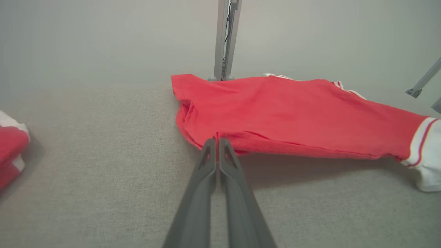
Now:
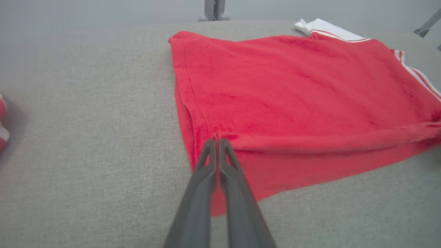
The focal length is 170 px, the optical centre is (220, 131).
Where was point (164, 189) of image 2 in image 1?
[155, 232]
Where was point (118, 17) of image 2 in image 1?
[140, 73]
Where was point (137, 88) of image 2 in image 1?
[146, 133]
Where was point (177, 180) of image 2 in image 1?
[169, 223]
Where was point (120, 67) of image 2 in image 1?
[134, 115]
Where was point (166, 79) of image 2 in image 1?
[172, 127]
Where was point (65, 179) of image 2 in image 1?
[64, 213]
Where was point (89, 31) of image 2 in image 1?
[114, 84]
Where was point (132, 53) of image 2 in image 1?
[147, 104]
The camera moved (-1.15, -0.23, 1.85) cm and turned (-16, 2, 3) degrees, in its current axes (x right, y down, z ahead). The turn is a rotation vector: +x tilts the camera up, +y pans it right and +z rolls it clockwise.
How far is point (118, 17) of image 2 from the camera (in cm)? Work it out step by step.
In image 1: (140, 73)
Lens distortion: small
With the camera's turn undone = (140, 73) rotated by (16, -2, -3) degrees = (115, 16)
Shift in x = 115 - 118 = -3 px, too small to triangulate
Estimated depth ~ 52.4 cm
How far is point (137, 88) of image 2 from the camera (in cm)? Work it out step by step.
In image 1: (146, 133)
Lens distortion: small
With the camera's turn undone = (146, 133) rotated by (16, -2, -3) degrees = (135, 88)
Shift in x = 135 - 137 = -2 px, too small to triangulate
Estimated depth ~ 22.0 cm
